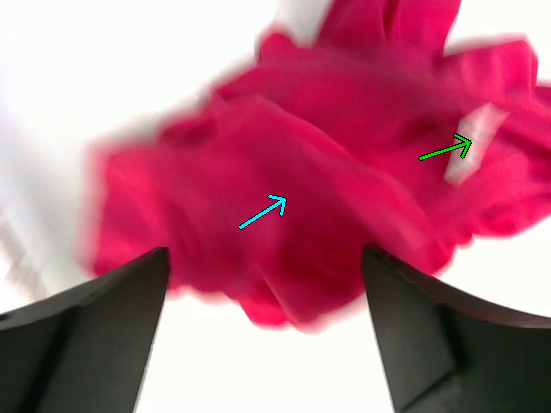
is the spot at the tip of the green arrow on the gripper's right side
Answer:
yep
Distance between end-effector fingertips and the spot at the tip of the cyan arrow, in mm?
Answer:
27 mm
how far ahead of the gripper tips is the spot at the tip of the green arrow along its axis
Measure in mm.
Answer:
44 mm
